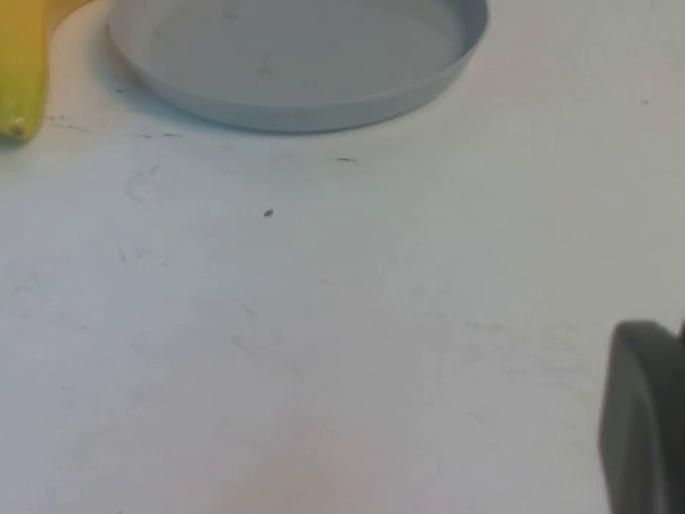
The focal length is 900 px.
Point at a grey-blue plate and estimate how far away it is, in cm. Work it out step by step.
Location: (273, 30)
Edge pixels: (110, 30), (484, 30)
Span in pixels = 484 - 110 = 374 px
Physical span: about 18.4 cm
Distance = focal length * physical span / span in pixels = 900 * 18.4 / 374 = 44.3 cm
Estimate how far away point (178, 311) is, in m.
0.32
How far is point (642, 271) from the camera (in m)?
0.34
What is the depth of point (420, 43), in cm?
45.5
